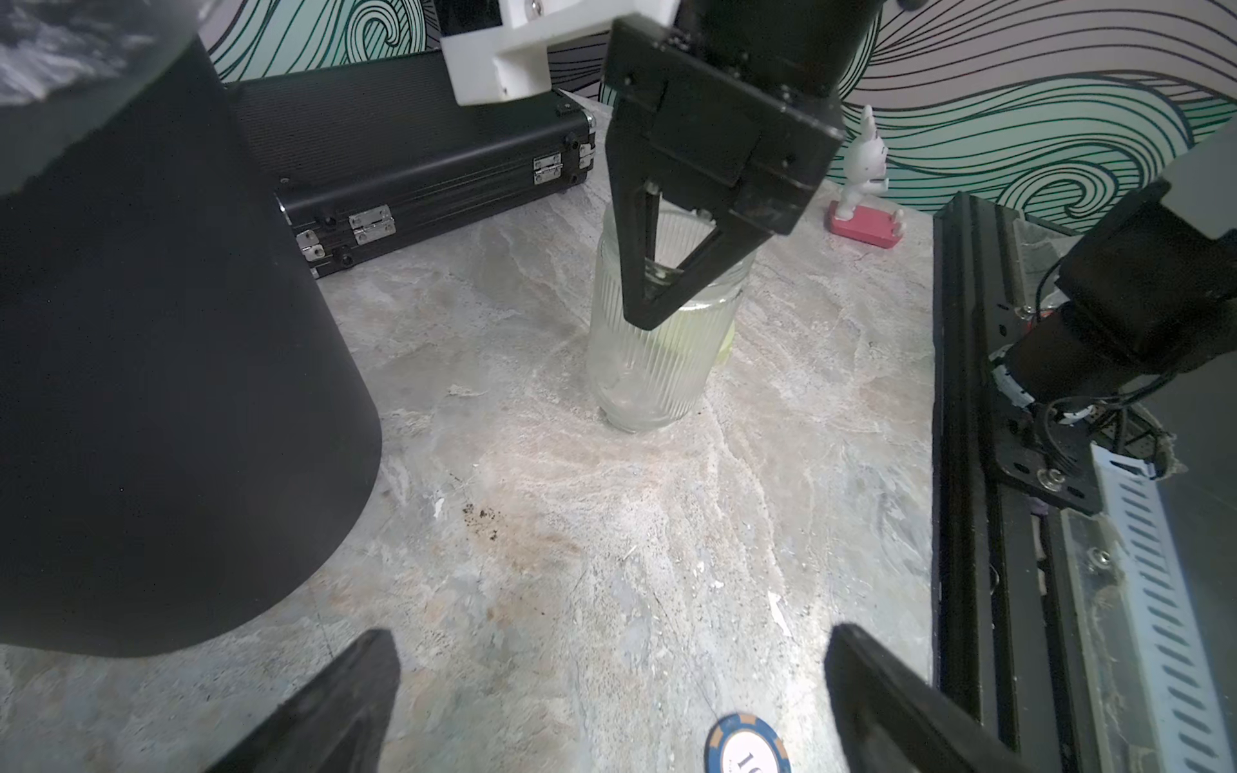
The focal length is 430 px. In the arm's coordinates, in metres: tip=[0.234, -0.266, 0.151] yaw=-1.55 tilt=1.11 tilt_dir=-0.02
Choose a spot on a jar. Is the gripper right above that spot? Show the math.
Jar: at (650, 368)
Where the gripper would land: (589, 697)
Error right in the picture ~ 0.030 m
Error up in the picture ~ 0.144 m
Picture right, in the arm's axes = (cos(yaw), sin(yaw)) = (cos(-1.55), sin(-1.55)) = (0.021, -1.000)
Picture up, in the arm's axes = (-sin(yaw), cos(yaw)) = (1.000, 0.021)
Move = error right * picture right + error up * picture up = 0.030 * (0.021, -1.000) + 0.144 * (1.000, 0.021) = (0.145, -0.027) m
New position = tip + move = (0.234, -0.266) + (0.145, -0.027) = (0.379, -0.293) m
Length of the move = sqrt(0.145**2 + (-0.027)**2) = 0.147 m
Lined up (within 0.02 m)? 0.147 >= 0.02, so no
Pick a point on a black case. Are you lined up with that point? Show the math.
Black case: at (388, 165)
Where the gripper would land: (589, 697)
Error right in the picture ~ -0.173 m
Error up in the picture ~ 0.336 m
Picture right, in the arm's axes = (cos(yaw), sin(yaw)) = (cos(-1.55), sin(-1.55)) = (0.021, -1.000)
Picture up, in the arm's axes = (-sin(yaw), cos(yaw)) = (1.000, 0.021)
Move = error right * picture right + error up * picture up = -0.173 * (0.021, -1.000) + 0.336 * (1.000, 0.021) = (0.332, 0.180) m
New position = tip + move = (0.234, -0.266) + (0.332, 0.180) = (0.566, -0.086) m
Length of the move = sqrt(0.332**2 + 0.180**2) = 0.378 m
Lined up (within 0.02 m)? 0.378 >= 0.02, so no
